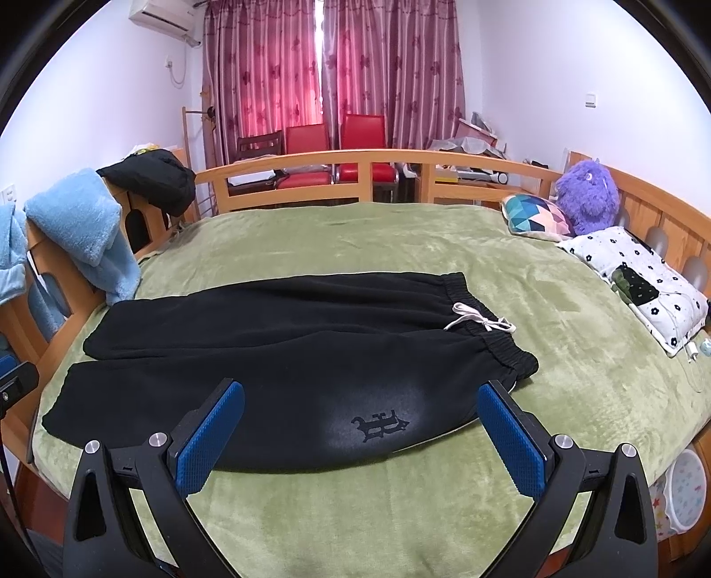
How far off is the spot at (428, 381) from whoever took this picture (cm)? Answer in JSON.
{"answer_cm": 38.4}
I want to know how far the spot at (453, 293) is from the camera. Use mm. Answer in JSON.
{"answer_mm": 545}
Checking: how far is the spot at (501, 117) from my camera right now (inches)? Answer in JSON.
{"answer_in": 65.8}
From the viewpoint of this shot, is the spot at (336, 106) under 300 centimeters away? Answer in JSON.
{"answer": true}
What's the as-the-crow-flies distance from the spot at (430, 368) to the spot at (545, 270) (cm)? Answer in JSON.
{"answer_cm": 57.5}
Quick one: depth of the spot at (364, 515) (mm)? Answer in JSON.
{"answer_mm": 243}
